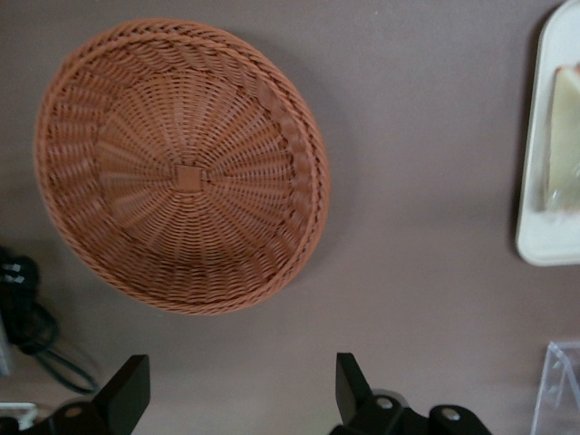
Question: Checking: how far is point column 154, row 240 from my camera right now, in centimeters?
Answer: roughly 41.3 centimeters

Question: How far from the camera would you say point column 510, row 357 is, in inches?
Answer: roughly 17.9 inches

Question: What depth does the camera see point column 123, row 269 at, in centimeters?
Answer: roughly 39.8 centimeters

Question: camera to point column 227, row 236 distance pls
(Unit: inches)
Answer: roughly 16.1 inches

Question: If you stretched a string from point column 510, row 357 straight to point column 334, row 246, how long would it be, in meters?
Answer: roughly 0.281 meters

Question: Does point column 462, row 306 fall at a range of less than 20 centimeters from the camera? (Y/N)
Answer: N

